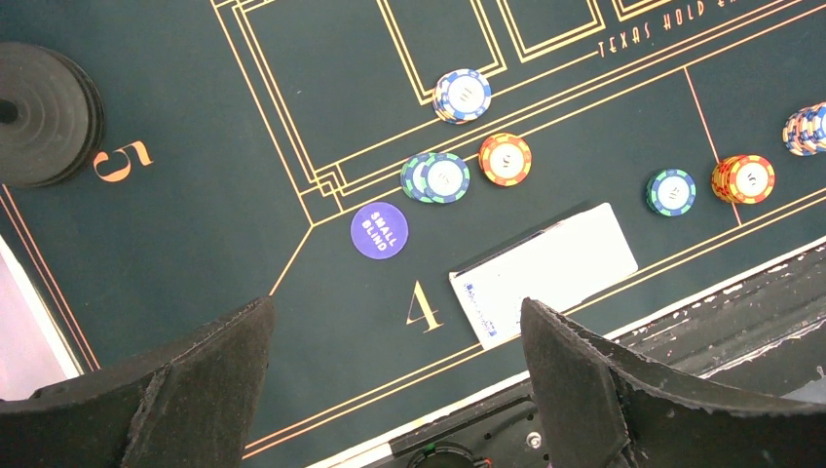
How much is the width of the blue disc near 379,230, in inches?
1.9
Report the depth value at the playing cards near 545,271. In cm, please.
34.4
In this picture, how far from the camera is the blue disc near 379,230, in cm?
34.9
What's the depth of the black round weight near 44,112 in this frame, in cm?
31.3
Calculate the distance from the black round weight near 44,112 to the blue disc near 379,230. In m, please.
0.268
